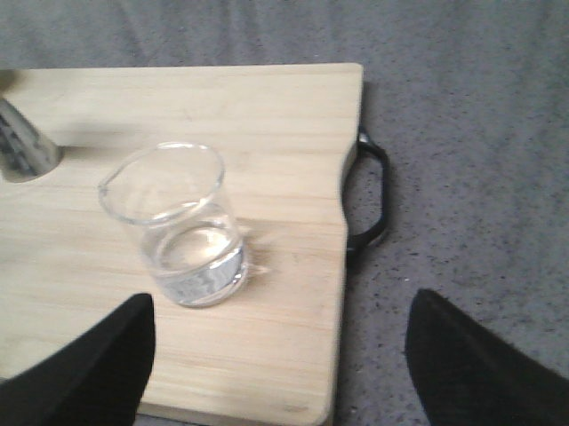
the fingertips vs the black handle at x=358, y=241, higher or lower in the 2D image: lower
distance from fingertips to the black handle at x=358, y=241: 11.0 centimetres
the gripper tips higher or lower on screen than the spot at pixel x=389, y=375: higher
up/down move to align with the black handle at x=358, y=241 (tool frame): 2.5 centimetres down
